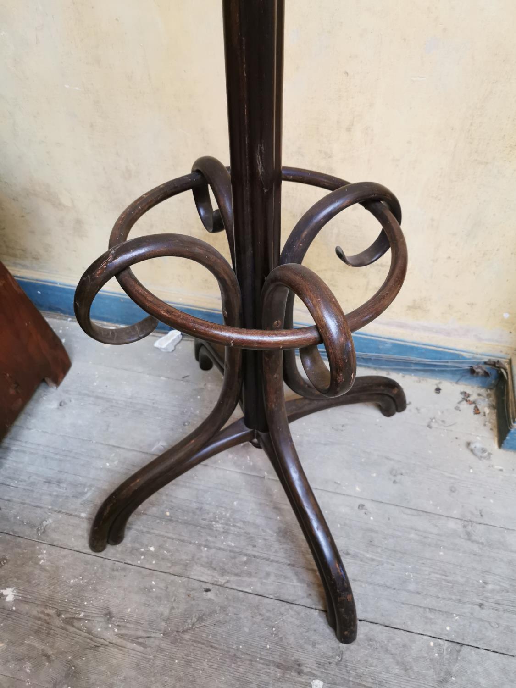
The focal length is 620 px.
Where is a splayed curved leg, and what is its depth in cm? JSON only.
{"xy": [305, 504], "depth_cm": 91.1}
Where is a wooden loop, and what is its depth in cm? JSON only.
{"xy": [324, 324], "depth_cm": 63.4}
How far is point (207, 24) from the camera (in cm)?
93.4
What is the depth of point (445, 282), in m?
1.151
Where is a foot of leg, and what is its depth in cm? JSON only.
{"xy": [155, 481], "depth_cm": 98.9}
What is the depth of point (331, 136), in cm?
100.4
